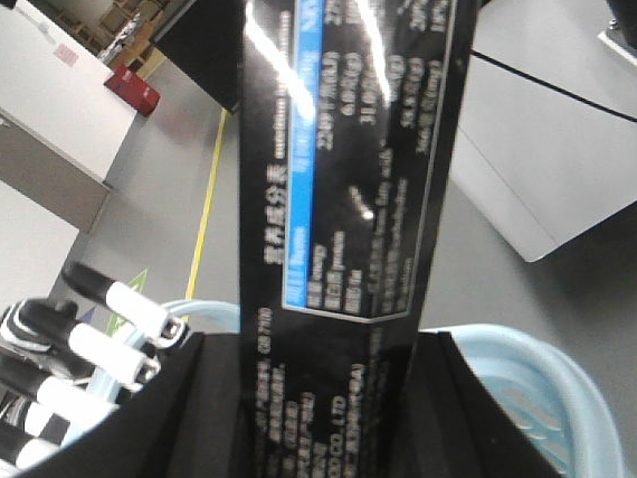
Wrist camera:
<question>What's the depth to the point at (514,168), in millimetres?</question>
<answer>1000 millimetres</answer>
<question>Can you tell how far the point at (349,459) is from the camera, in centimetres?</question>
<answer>9.6 centimetres</answer>
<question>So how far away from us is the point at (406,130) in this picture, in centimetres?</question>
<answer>7.0 centimetres</answer>
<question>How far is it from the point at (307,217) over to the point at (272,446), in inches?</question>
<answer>1.7 inches</answer>
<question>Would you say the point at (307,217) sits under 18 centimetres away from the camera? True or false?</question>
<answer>true</answer>
